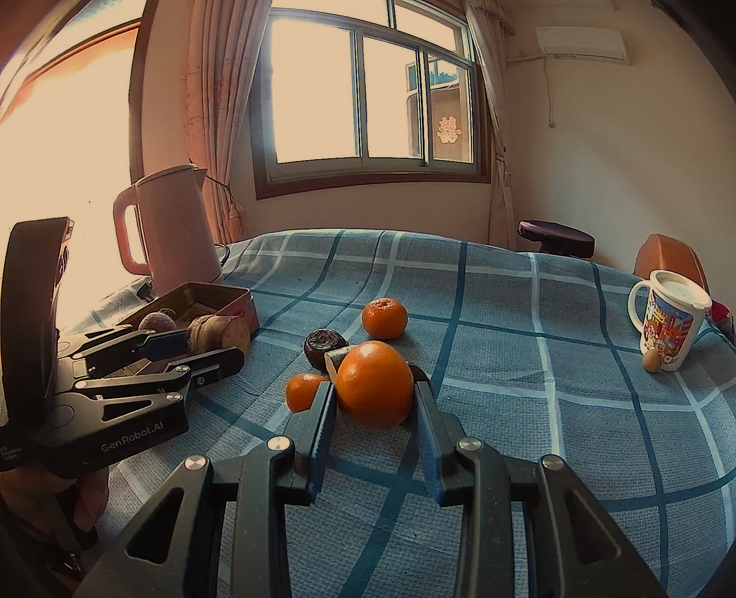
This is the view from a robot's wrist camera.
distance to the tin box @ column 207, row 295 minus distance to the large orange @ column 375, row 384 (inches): 10
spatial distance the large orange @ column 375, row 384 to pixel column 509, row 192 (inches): 97
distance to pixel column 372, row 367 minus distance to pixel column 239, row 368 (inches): -2
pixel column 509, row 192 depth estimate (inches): 79
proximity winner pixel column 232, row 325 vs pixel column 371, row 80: pixel column 232, row 325
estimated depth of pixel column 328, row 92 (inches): 45
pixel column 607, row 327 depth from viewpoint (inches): 11
